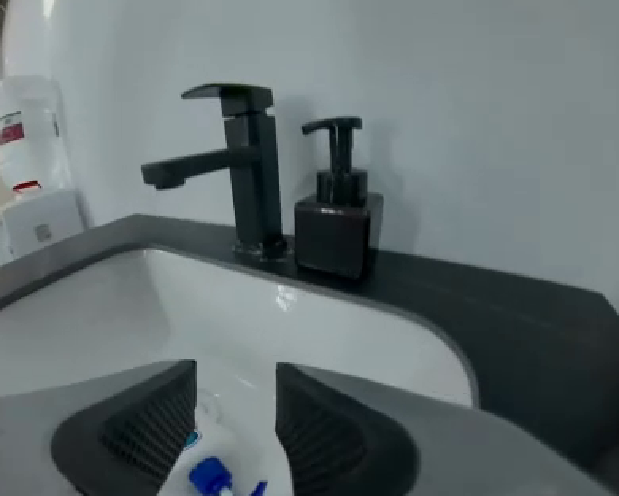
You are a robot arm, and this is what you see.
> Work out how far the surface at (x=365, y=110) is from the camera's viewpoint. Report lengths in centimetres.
approximately 24 cm
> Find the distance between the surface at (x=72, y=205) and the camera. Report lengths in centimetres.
approximately 58 cm
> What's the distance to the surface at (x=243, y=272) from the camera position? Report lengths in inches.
approximately 10 in
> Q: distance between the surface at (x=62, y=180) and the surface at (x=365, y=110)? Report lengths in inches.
approximately 40 in
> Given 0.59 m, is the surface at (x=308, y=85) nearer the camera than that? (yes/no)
yes
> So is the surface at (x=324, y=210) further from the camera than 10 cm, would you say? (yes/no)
yes
